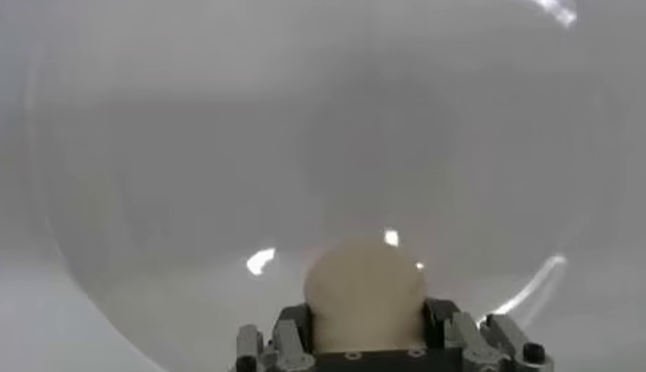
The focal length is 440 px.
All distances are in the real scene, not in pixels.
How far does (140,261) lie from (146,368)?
6.4 centimetres

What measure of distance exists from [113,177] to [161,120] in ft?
0.134

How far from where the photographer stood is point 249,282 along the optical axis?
0.844ft

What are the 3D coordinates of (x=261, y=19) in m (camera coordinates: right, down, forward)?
(-0.035, -0.095, 0.257)

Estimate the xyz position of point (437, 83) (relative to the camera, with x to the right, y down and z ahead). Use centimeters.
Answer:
(7.0, -6.2, 26.5)

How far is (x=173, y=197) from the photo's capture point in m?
0.254

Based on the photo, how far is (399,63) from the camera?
26.4 centimetres

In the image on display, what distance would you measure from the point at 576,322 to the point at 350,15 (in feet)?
0.787

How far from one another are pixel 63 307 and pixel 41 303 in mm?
12

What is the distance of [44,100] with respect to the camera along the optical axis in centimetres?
23.6

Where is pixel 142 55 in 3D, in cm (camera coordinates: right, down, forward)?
(-9.8, -7.1, 24.8)

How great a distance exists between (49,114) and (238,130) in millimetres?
96

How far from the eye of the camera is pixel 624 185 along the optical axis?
27.5 cm

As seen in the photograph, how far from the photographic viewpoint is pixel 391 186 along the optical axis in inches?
10.40

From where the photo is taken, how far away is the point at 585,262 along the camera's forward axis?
0.272 m

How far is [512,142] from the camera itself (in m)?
0.266

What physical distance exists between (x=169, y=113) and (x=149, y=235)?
7.0 cm

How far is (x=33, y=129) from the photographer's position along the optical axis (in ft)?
0.828
